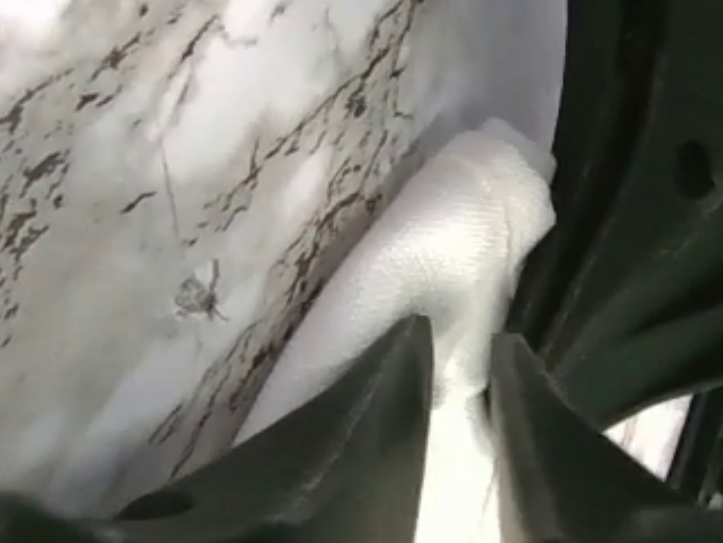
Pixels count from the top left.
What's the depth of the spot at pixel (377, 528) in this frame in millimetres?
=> Roughly 117 mm.
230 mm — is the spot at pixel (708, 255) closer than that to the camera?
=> Yes.
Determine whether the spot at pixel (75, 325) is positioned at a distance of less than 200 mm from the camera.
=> Yes.
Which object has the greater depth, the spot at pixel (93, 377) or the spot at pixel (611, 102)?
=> The spot at pixel (611, 102).
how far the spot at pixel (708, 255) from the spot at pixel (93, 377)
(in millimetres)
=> Roughly 98 mm.
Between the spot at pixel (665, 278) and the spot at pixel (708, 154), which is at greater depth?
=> The spot at pixel (665, 278).
